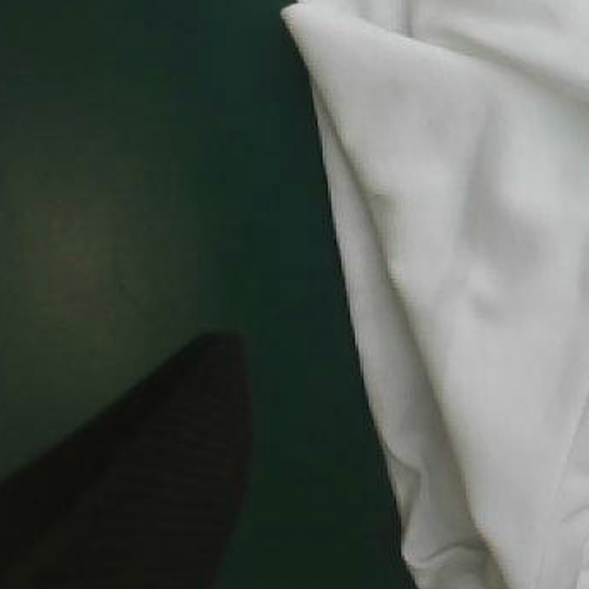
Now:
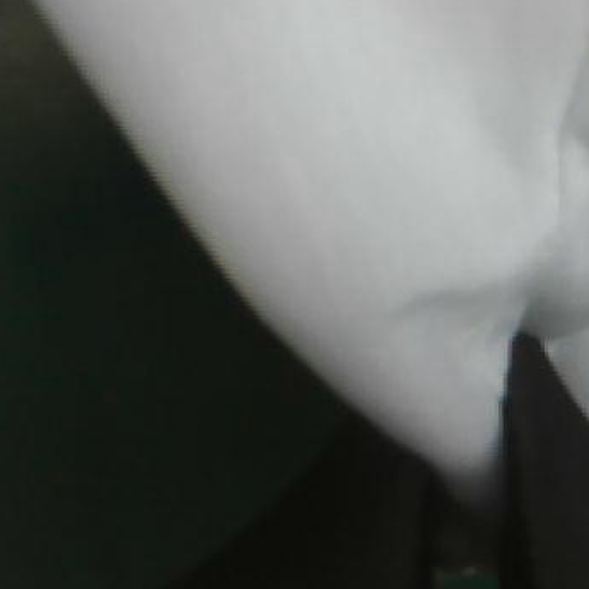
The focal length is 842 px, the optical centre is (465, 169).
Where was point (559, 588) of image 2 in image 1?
on the gripper
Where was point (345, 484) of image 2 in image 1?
on the gripper
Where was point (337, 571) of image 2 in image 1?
on the gripper
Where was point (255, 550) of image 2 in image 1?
on the gripper
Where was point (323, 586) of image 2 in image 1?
on the gripper
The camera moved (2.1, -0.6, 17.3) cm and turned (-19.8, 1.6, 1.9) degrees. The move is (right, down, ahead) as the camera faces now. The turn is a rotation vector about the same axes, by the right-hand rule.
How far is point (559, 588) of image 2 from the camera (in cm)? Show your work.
Same point in image 1: it moves with the camera, so can't triangulate
Depth ≈ 6.2 cm
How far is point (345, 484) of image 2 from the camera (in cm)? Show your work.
Same point in image 1: it moves with the camera, so can't triangulate
Depth ≈ 7.8 cm
